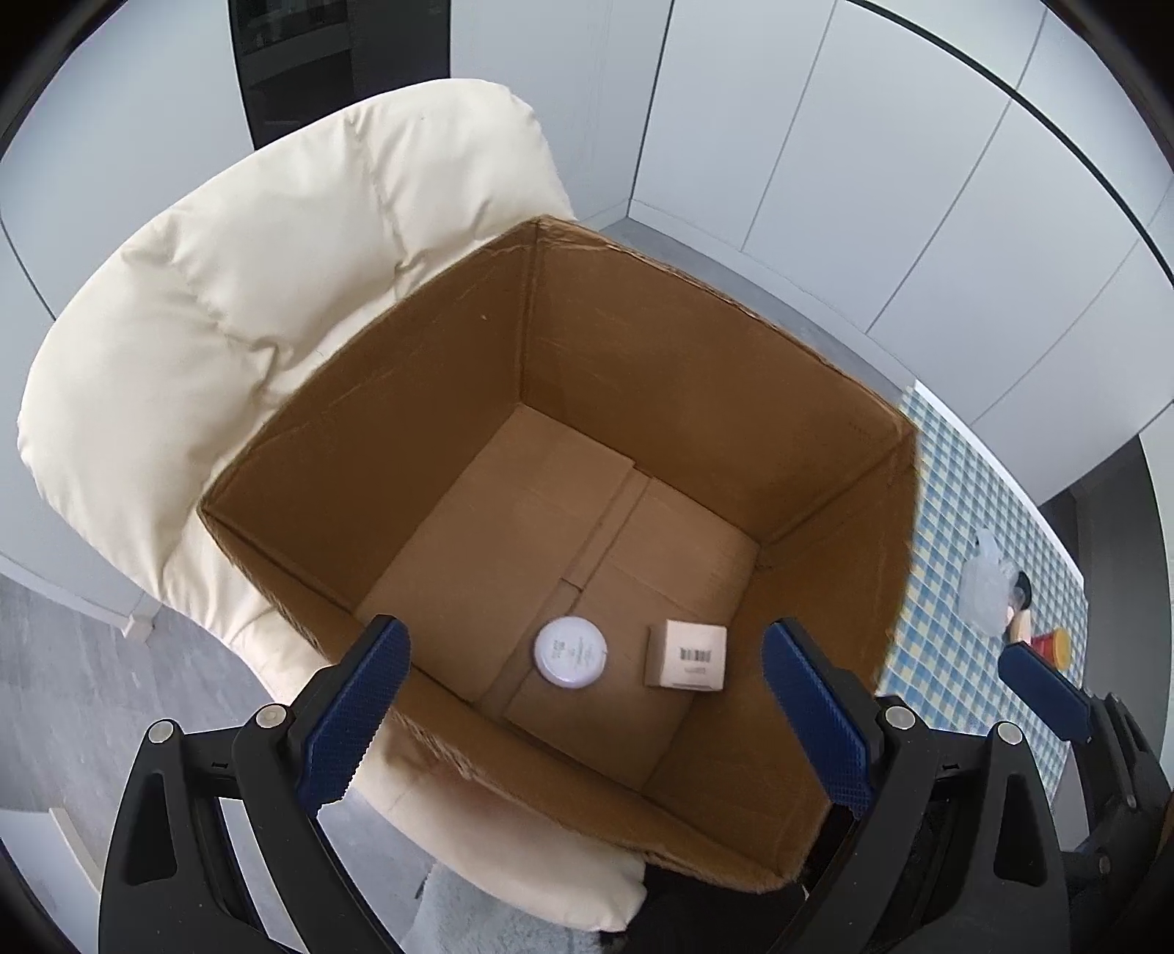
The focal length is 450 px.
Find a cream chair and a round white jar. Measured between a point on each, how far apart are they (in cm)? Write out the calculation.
Cream chair: pixel (241, 295), depth ≈ 21.9 cm
Round white jar: pixel (569, 651), depth ≈ 33.2 cm
Offset across the image ≈ 34.0 cm
Depth offset = 33.2 − 21.9 = 11.3 cm
Distance = √(offset across the image² + depth offset²) = √(34.0² + 11.3²) = 35.8 cm
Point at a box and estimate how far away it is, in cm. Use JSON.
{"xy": [410, 412], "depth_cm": 27.8}
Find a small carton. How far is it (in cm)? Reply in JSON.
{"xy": [687, 654], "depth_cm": 31.8}
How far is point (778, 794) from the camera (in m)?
0.172
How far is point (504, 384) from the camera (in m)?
0.387
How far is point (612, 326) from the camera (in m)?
0.312
